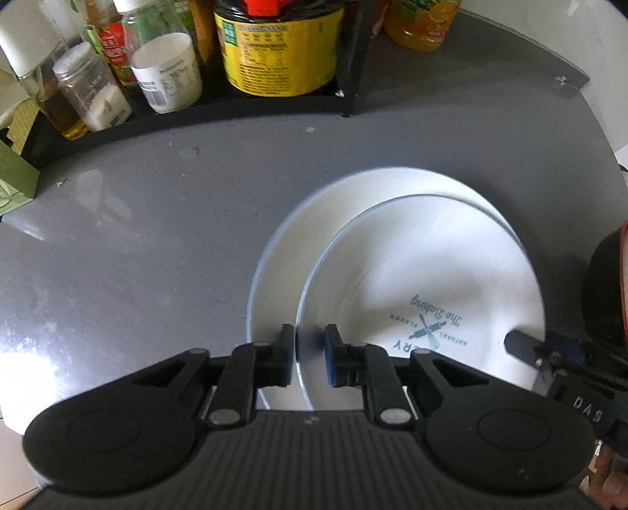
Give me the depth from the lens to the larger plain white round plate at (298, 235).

~6.2 in

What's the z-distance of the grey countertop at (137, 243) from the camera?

~8.0 in

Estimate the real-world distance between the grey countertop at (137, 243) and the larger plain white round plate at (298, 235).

~5.4 in

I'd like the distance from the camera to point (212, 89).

~9.0 in

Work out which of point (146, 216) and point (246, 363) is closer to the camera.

point (246, 363)

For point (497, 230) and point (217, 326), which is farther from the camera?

point (217, 326)

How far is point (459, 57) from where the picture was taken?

~11.2 in

